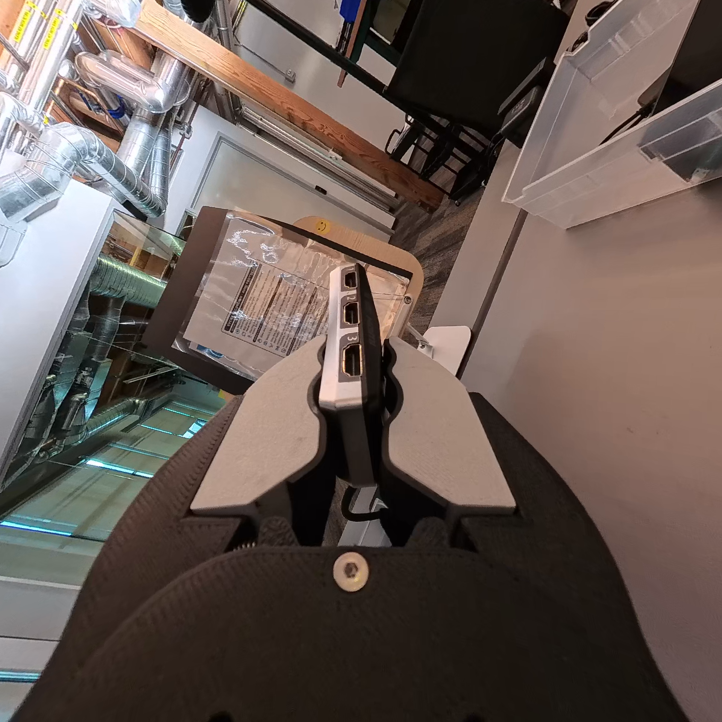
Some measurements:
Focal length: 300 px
How far from the camera would you say the spot at pixel (681,563) is? Reply in plain English. -> The spot at pixel (681,563) appears at a camera distance of 0.7 ft.
Quick check: how far is the spot at pixel (21,383) from the spot at pixel (396,114)? Reply in plain English. -> The vector from the spot at pixel (21,383) to the spot at pixel (396,114) has a length of 17.7 ft.
Tell me the distance from the camera to the spot at pixel (21,383). Reply in plain English. -> The spot at pixel (21,383) has a depth from the camera of 7.2 ft.
Need the closer of the spot at pixel (13,583) and the spot at pixel (396,114) to the camera. Reply in plain English. -> Out of the spot at pixel (13,583) and the spot at pixel (396,114), closest to the camera is the spot at pixel (13,583).
depth check: the spot at pixel (99,222) beyond the spot at pixel (401,411)? -> Yes
Estimate how far from the lens the spot at pixel (435,45) is. Reply in plain English. -> The z-distance from the camera to the spot at pixel (435,45) is 2.7 ft.
Could you work out the distance between the spot at pixel (401,411) and the spot at pixel (13,583)? Reply in plain English. -> The estimated distance from the spot at pixel (13,583) to the spot at pixel (401,411) is 11.9 ft.
